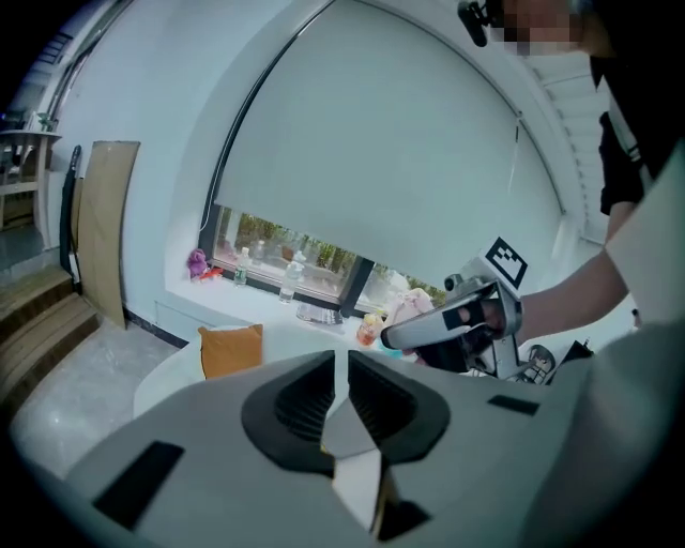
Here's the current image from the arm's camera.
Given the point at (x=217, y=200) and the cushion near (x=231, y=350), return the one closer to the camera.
The cushion near (x=231, y=350) is closest.

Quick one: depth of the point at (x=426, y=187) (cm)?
75.0 cm or so.

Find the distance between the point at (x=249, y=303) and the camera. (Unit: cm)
The depth is 73.2 cm.

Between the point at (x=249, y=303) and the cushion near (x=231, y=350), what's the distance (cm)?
Close to 40.7 cm.

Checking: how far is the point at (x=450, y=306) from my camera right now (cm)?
Approximately 13.6 cm.

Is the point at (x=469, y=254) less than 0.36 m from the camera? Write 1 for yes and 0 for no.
0

